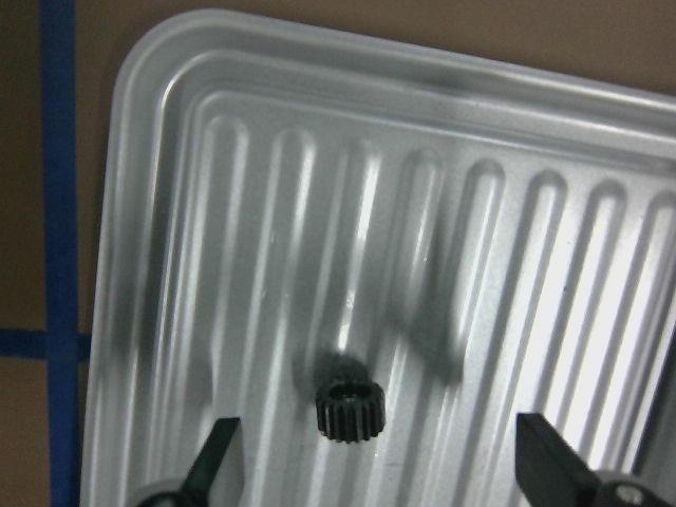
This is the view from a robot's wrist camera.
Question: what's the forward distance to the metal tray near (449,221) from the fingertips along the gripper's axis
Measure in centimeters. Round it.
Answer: 1 cm

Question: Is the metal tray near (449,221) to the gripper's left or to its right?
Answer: right

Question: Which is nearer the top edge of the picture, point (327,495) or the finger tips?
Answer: the finger tips

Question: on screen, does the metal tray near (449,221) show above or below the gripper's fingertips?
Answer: above

